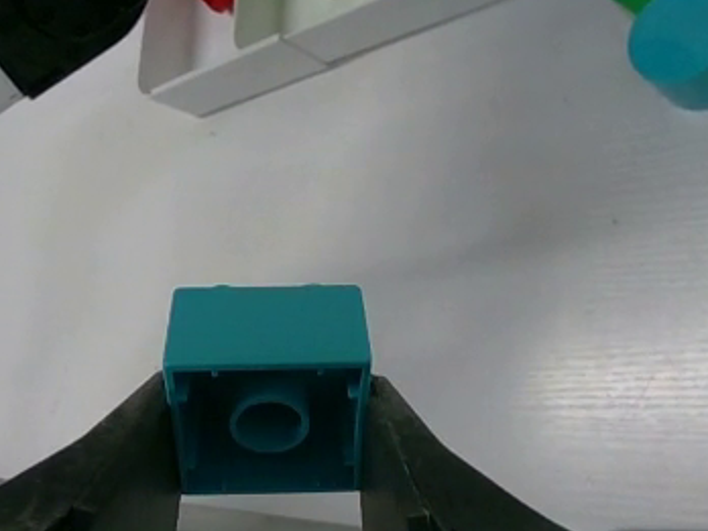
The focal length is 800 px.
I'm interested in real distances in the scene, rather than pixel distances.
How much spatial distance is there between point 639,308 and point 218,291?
0.752 feet

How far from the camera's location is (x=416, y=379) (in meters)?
0.387

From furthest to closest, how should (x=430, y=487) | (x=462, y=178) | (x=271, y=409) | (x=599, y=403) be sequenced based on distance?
(x=462, y=178)
(x=599, y=403)
(x=271, y=409)
(x=430, y=487)

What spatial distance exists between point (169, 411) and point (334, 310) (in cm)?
3.3

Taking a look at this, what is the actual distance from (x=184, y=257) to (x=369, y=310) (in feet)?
0.542

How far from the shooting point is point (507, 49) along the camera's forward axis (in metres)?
0.391

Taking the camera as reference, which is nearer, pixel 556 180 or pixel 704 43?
pixel 704 43

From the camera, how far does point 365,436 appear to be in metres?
0.130

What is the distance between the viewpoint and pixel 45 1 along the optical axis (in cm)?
24.2

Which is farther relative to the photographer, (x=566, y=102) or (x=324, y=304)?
(x=566, y=102)

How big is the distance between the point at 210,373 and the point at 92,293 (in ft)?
1.598

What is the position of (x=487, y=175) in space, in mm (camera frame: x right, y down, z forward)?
(62, -42, 384)

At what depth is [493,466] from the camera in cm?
35.3

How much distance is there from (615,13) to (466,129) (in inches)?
3.26

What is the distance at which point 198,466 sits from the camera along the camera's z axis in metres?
0.138

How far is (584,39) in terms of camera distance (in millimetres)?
365

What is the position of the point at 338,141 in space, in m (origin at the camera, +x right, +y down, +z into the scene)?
(-0.009, -0.069, 0.452)

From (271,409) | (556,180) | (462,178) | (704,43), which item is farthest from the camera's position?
(462,178)

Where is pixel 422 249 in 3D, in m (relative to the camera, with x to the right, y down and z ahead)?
(0.033, -0.008, 0.400)

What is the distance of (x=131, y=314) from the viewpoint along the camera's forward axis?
0.552m

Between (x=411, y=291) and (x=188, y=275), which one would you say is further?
(x=188, y=275)

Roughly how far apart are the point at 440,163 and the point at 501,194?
0.041 metres

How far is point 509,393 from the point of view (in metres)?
0.355
